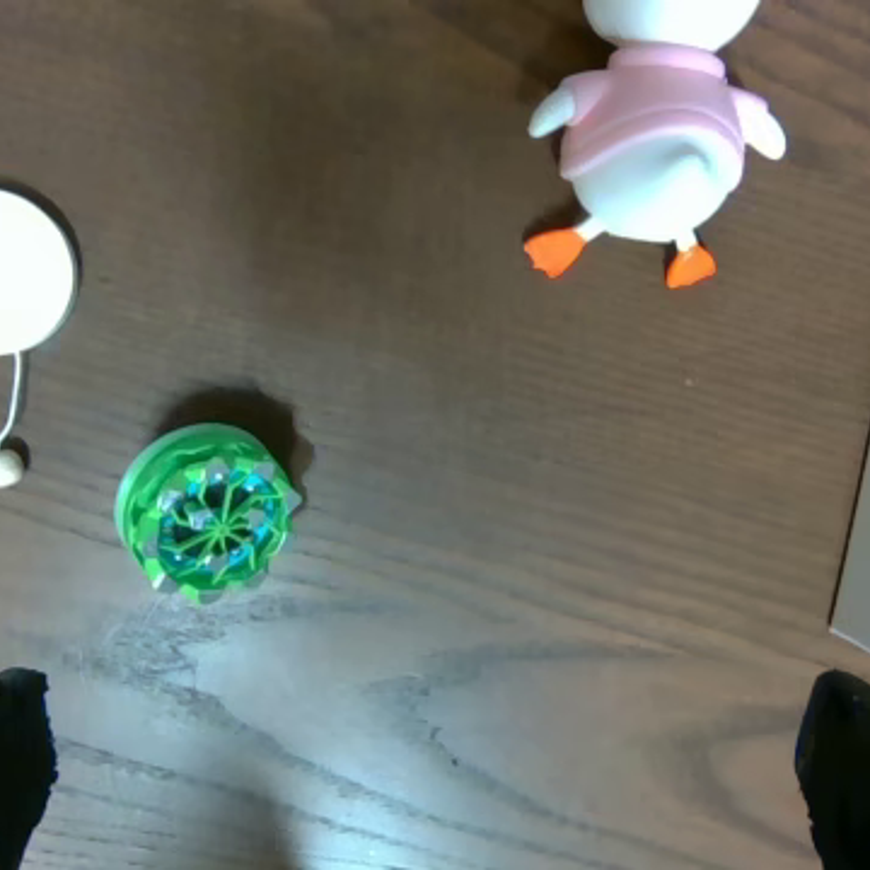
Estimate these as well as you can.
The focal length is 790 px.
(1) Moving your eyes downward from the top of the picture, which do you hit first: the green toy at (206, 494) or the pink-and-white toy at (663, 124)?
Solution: the pink-and-white toy
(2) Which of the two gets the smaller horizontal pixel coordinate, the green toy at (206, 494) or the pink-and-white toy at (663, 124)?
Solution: the green toy
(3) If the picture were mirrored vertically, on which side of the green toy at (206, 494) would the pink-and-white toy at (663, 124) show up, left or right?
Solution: right
